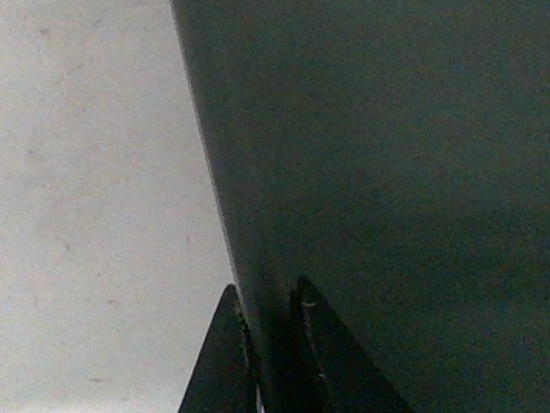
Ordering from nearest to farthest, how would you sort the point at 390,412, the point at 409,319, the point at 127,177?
the point at 390,412, the point at 409,319, the point at 127,177

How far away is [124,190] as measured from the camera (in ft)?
0.651

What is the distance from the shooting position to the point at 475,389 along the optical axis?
0.104 meters

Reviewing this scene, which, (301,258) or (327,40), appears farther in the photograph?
(327,40)

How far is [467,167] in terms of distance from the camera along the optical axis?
0.395ft

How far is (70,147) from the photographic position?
204 mm

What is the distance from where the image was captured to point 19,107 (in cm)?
21.0

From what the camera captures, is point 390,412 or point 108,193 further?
point 108,193

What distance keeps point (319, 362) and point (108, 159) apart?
0.463ft

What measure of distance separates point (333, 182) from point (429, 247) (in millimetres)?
20

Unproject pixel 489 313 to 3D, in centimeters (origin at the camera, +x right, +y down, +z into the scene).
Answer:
(3.5, 1.8, 10.9)

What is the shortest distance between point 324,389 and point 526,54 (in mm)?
89

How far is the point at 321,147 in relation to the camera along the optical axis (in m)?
0.120

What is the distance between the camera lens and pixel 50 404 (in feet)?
0.560

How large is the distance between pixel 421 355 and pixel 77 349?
0.109m

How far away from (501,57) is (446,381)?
68mm

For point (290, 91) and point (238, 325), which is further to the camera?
point (290, 91)

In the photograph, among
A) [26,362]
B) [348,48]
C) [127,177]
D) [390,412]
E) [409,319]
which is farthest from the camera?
[127,177]

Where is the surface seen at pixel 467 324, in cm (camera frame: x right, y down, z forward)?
(3.2, 1.9, 10.8)

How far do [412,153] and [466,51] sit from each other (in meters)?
0.028

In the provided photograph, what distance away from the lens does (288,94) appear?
125mm

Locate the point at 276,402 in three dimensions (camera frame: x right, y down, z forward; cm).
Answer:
(0.0, 2.8, 9.1)

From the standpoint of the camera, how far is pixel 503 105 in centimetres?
12.7
